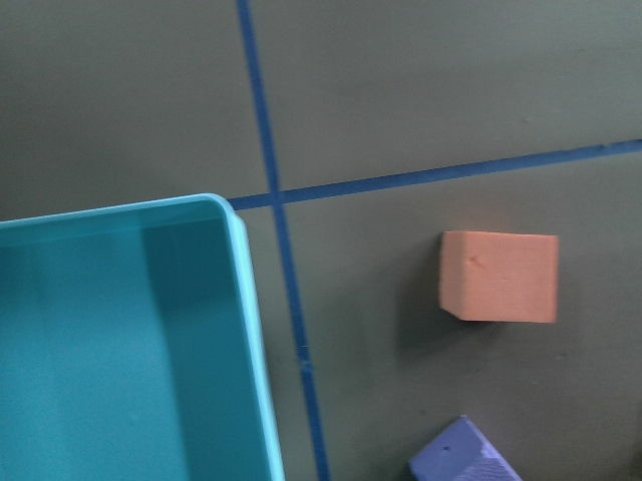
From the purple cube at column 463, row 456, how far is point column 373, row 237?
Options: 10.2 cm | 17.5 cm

17.5 cm

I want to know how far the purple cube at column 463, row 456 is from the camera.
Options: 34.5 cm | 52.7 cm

34.5 cm

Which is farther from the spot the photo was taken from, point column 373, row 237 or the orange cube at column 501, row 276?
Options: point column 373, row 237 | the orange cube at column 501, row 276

point column 373, row 237

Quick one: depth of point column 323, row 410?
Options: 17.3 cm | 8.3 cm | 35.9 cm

35.9 cm

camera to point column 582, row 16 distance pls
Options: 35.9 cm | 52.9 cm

35.9 cm

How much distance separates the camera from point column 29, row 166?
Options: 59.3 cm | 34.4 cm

34.4 cm

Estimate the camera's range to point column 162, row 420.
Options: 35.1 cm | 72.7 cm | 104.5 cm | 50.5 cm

35.1 cm

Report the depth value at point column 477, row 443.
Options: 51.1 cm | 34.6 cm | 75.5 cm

34.6 cm

